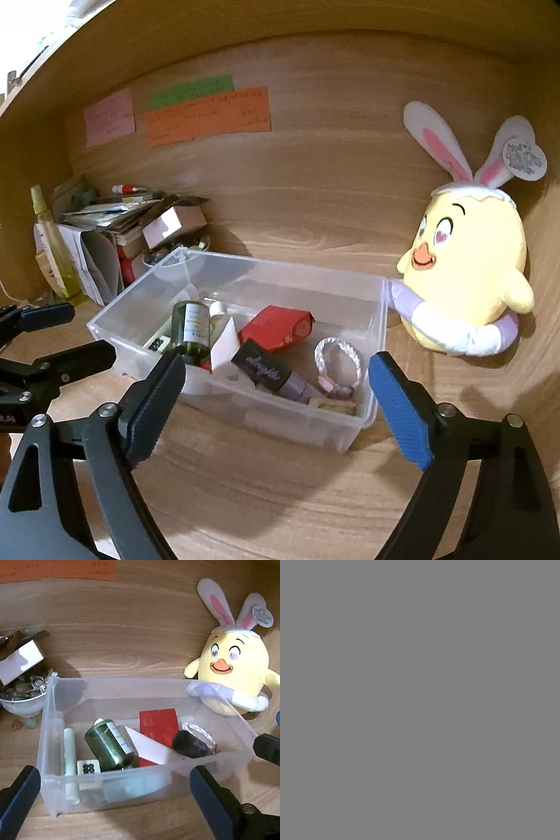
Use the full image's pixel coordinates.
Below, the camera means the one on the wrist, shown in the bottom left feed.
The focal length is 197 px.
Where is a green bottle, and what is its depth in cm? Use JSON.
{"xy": [108, 745], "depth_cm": 21.2}
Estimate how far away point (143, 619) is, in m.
0.337
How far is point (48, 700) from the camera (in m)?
0.217
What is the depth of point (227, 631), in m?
0.300
